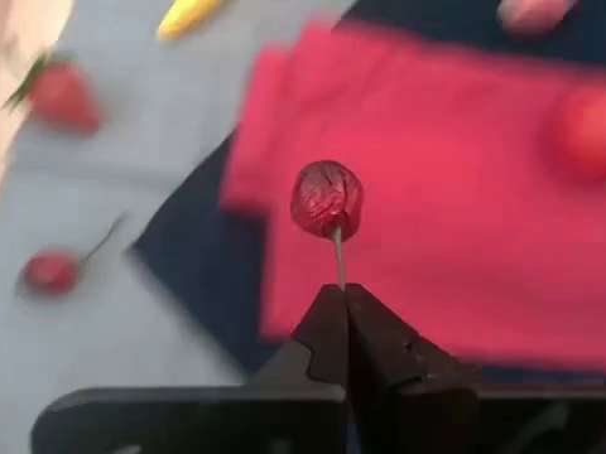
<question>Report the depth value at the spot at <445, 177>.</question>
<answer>roughly 19.2 cm</answer>
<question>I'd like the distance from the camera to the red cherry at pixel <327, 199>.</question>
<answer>roughly 11.0 cm</answer>
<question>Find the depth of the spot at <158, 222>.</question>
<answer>roughly 19.7 cm</answer>
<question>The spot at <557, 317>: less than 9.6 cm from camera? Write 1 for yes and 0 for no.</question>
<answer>0</answer>
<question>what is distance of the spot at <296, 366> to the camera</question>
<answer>roughly 6.4 cm</answer>
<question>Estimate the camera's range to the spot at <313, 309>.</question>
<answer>roughly 8.9 cm</answer>
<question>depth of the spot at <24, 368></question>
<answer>roughly 18.3 cm</answer>
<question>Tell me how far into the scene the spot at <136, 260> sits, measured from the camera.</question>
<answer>roughly 19.4 cm</answer>
